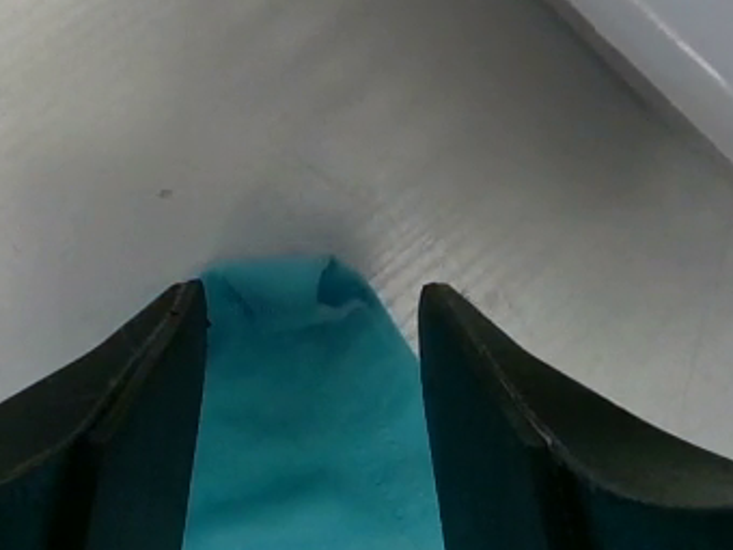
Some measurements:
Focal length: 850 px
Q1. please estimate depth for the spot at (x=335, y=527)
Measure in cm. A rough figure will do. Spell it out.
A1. Eighteen centimetres

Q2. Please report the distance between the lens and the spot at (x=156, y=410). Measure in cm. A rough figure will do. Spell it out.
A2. Ten centimetres

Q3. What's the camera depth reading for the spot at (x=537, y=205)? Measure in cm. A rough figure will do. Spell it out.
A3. Eighteen centimetres

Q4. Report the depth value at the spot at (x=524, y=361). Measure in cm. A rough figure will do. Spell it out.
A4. Eleven centimetres

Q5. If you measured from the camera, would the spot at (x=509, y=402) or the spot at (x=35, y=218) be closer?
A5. The spot at (x=509, y=402)

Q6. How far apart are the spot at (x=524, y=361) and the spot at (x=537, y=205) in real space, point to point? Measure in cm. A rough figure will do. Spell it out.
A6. Seven centimetres

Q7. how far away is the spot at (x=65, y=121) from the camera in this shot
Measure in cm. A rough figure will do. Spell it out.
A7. Fifteen centimetres

